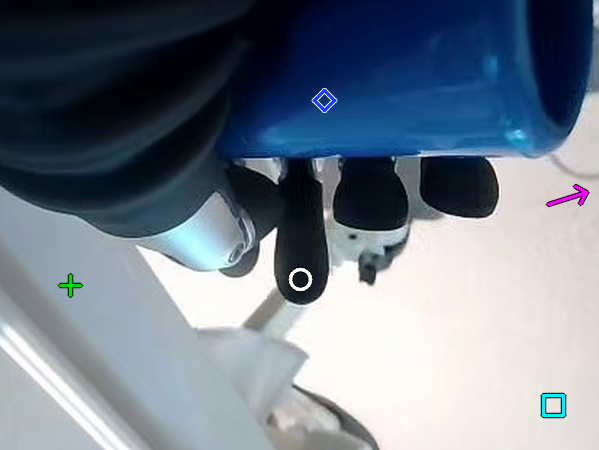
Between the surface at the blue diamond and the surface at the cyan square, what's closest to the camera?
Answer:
The surface at the blue diamond
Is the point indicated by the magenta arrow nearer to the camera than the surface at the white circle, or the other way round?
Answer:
The surface at the white circle
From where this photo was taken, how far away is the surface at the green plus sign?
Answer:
0.174 m
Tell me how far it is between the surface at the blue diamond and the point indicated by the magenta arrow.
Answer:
0.564 m
